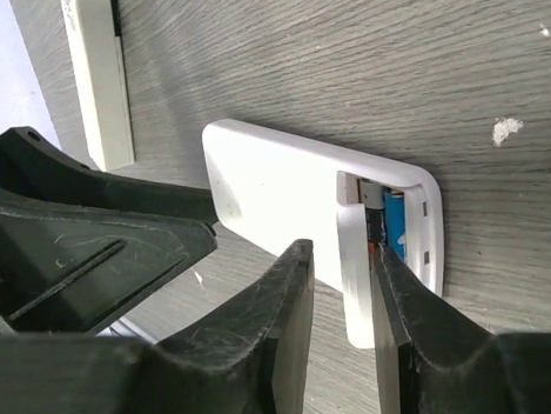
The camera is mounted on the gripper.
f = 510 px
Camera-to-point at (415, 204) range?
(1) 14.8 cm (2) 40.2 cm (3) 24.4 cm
(1) 14.8 cm
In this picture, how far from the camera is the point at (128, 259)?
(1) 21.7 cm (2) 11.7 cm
(1) 21.7 cm
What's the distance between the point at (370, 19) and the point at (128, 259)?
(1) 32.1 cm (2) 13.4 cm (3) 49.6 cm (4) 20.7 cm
(2) 13.4 cm
